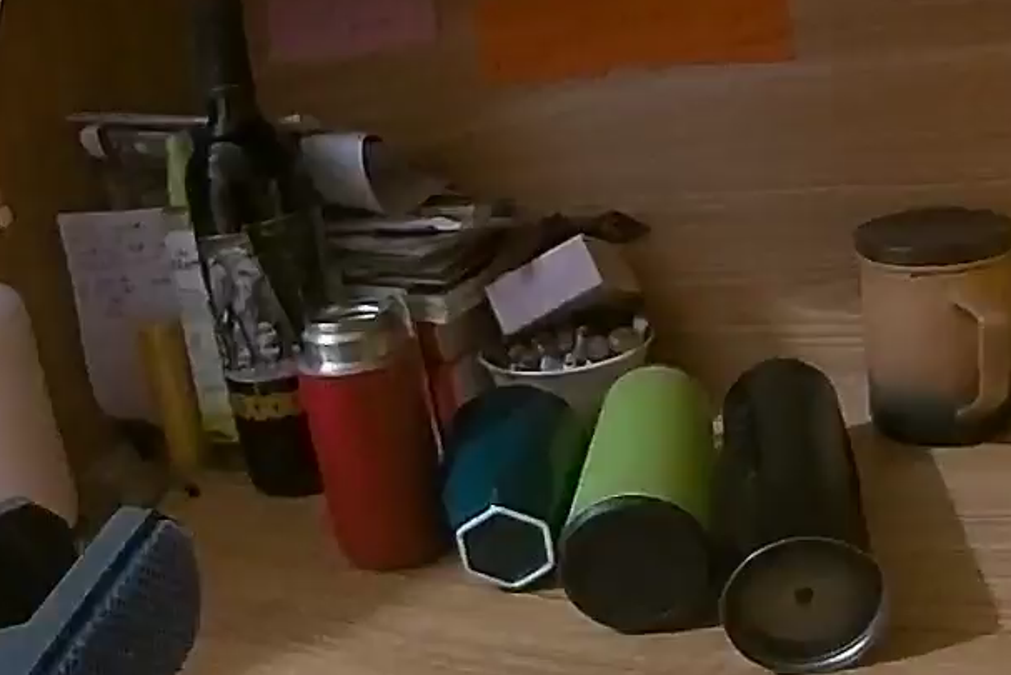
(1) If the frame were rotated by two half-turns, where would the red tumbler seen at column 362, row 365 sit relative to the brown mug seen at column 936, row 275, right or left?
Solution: Left
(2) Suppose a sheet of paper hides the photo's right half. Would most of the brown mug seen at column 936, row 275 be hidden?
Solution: Yes
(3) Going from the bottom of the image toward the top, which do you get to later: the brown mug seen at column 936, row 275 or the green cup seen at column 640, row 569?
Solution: The brown mug
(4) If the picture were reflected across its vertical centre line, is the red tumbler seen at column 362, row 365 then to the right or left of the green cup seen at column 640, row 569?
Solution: Right
